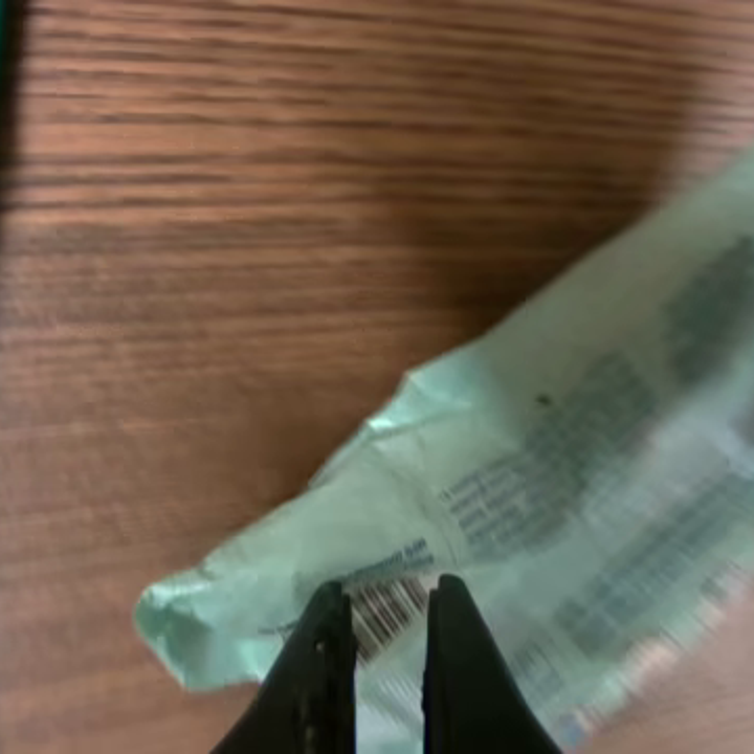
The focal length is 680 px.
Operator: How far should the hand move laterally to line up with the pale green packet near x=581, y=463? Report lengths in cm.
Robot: Best guess: 2.9cm to the right.
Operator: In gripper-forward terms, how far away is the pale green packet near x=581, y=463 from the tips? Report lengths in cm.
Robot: Around 1.5cm forward.
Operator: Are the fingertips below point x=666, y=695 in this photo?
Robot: No.
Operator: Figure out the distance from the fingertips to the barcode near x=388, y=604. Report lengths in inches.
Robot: Around 0.1in, I'd say.
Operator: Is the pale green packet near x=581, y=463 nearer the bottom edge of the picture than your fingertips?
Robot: No.
